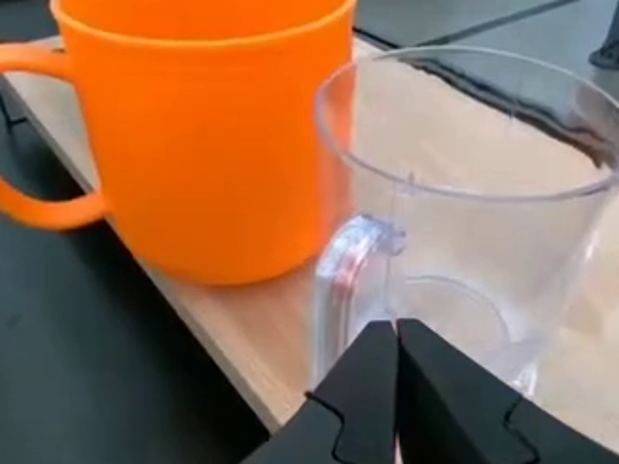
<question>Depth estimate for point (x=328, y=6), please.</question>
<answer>About 0.193 metres from the camera.</answer>
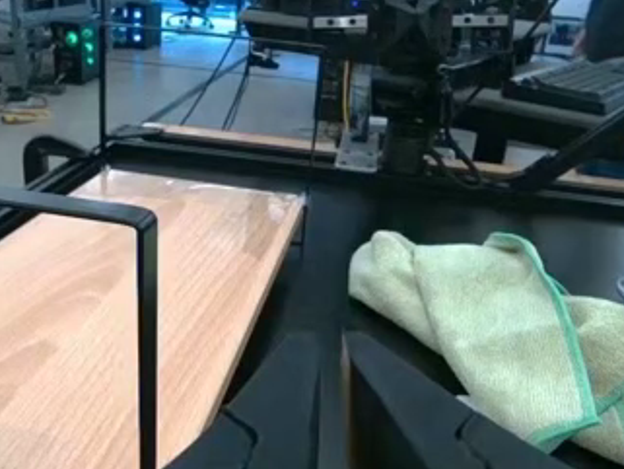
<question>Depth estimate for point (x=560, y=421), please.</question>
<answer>About 0.323 metres from the camera.</answer>
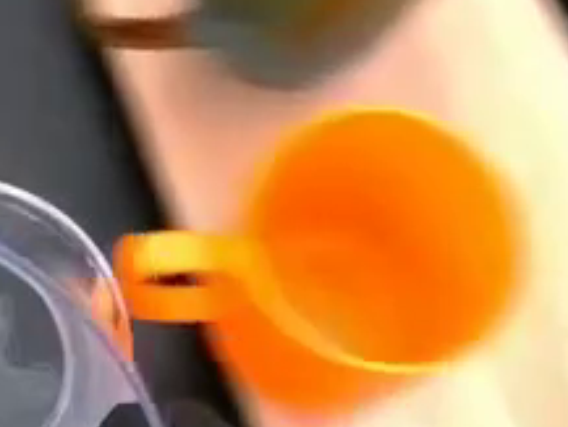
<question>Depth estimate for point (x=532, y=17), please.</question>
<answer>About 0.435 metres from the camera.</answer>
